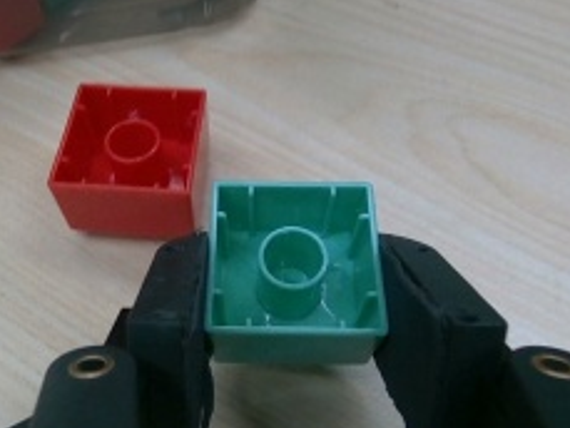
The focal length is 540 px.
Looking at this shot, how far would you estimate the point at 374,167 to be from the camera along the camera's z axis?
0.15m

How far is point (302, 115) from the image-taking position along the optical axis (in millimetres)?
162

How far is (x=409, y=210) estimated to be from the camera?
0.481 feet

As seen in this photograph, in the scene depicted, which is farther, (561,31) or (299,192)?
(561,31)

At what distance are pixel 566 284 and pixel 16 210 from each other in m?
0.14

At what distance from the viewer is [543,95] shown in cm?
17.4

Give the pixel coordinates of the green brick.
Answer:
(292, 272)

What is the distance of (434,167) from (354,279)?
2.73 inches

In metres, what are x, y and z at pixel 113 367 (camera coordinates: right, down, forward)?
(-0.021, 0.019, 0.065)

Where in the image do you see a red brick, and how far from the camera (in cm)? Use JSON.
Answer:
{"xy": [130, 175], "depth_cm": 12.4}

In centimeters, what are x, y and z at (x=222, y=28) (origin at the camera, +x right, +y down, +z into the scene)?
(-2.1, -6.2, 18.2)

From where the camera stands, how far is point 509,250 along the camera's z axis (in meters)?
0.14

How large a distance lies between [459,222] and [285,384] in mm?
64

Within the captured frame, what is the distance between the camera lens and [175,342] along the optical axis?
2.70 inches

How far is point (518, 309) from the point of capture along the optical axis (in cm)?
13.3

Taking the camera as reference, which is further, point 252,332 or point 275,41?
point 275,41

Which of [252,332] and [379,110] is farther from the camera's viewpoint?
[379,110]

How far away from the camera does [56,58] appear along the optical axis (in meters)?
0.17
